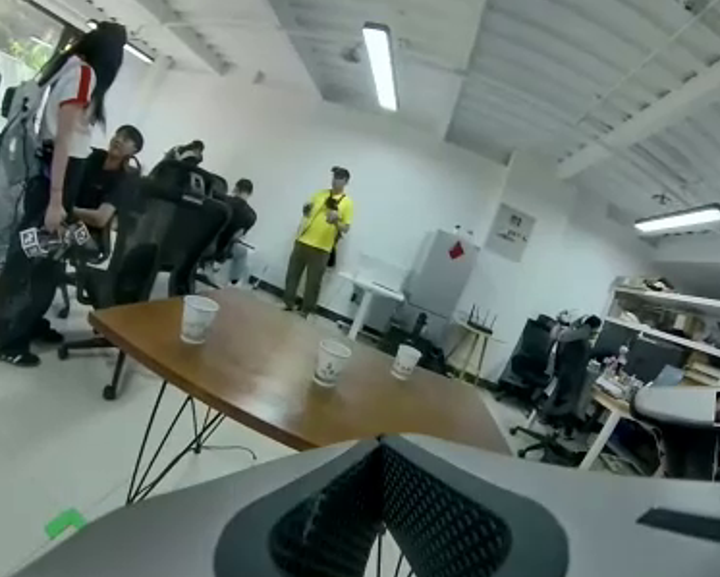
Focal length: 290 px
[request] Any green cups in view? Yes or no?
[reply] no
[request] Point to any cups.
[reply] <331, 363>
